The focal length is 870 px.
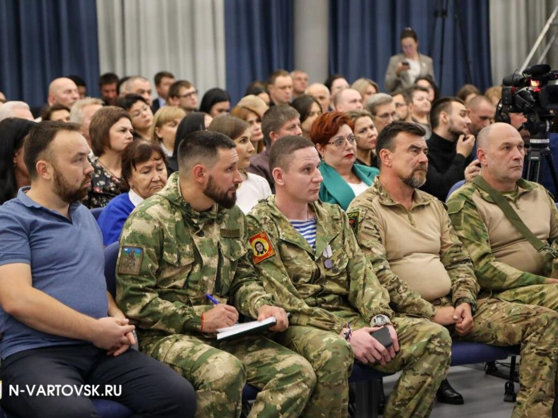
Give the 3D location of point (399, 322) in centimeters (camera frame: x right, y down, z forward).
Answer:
(43, 41, 313)

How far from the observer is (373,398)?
311 centimetres

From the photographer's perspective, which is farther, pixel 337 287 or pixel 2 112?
pixel 2 112

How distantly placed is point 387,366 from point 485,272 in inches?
29.1

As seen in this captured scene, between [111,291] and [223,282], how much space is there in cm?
38

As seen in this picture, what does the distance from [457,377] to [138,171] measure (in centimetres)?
186

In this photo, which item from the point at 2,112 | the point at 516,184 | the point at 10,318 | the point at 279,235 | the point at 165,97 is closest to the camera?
the point at 10,318

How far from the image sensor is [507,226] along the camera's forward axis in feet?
11.9

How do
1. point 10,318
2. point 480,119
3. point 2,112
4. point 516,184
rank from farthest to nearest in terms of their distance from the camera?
point 480,119, point 2,112, point 516,184, point 10,318

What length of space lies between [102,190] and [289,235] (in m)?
1.46

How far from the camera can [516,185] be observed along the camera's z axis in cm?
377

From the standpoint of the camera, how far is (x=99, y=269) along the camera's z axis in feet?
9.18

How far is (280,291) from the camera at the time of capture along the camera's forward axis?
10.1ft

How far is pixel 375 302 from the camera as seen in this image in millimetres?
3111

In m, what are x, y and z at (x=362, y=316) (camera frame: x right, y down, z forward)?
(0.30, 0.39, 3.16)

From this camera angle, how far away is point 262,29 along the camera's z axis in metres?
9.59

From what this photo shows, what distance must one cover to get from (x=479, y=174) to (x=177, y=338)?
165 centimetres

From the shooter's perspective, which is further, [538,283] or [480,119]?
[480,119]

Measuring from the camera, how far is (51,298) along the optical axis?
261cm

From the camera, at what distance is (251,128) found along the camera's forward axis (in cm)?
531

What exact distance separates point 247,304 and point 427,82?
18.9 ft

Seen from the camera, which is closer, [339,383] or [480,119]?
[339,383]

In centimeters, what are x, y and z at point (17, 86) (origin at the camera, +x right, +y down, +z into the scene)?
(-251, -118, 838)
